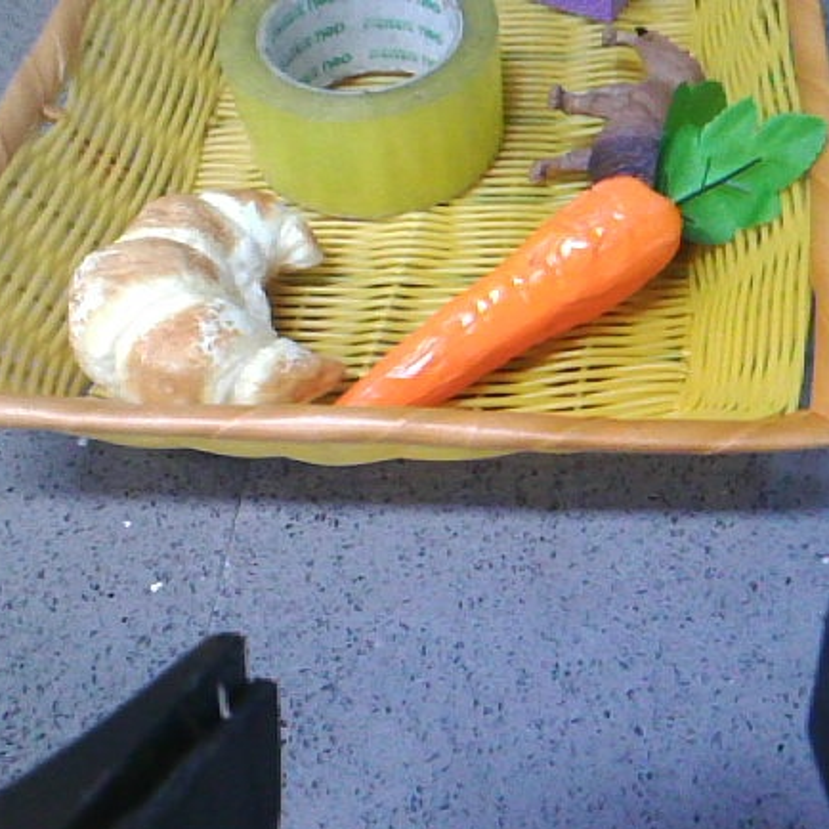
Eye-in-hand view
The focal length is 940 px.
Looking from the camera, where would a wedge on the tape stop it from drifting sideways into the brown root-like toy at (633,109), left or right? right
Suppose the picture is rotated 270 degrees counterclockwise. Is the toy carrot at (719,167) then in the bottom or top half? bottom
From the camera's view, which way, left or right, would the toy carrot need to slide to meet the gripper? left
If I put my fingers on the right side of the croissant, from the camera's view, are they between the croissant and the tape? yes
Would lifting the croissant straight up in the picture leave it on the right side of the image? no
